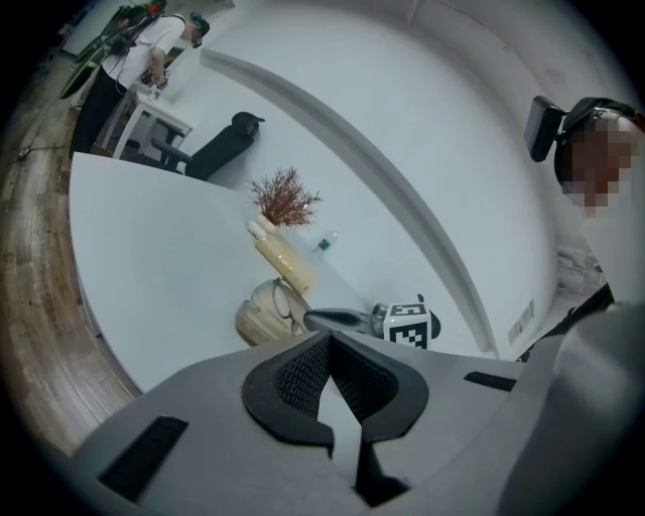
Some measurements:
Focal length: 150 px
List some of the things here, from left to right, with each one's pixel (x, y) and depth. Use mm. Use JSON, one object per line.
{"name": "black office chair", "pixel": [234, 139], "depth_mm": 775}
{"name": "white vase", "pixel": [262, 221], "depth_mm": 490}
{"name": "beige handbag", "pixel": [274, 310], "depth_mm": 285}
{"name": "yellow bottle", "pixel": [275, 249], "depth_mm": 468}
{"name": "dried red plant", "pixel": [282, 199], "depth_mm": 445}
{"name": "clear plastic bottle", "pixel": [326, 243], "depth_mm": 974}

